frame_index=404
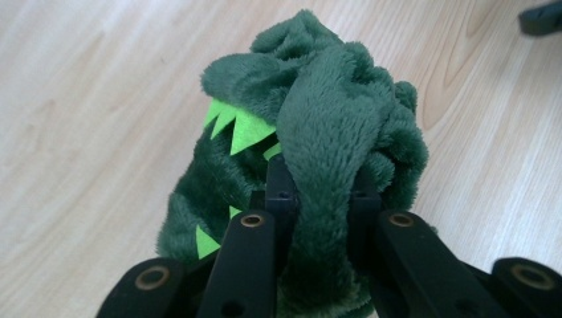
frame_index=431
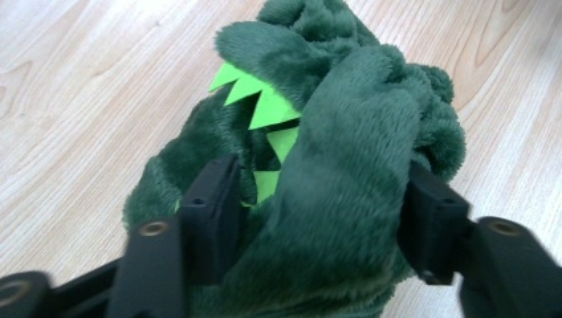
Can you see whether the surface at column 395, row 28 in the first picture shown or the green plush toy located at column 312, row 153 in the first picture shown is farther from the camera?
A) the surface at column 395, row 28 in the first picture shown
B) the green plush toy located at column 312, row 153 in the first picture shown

A)

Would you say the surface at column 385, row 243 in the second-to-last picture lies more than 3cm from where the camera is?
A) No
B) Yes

B)

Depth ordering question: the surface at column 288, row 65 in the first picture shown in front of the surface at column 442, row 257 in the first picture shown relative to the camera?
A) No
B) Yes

A)

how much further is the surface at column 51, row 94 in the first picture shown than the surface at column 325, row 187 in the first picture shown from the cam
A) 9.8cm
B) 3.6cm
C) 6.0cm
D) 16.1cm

D)

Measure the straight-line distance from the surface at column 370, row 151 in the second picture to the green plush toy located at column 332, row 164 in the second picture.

1.0cm

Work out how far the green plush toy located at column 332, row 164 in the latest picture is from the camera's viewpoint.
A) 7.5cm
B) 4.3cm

A)

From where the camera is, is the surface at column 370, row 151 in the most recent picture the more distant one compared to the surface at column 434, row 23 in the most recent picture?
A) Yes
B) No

B)

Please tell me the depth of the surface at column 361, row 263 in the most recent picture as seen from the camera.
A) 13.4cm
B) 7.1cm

B)

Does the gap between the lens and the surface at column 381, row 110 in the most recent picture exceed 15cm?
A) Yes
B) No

B)

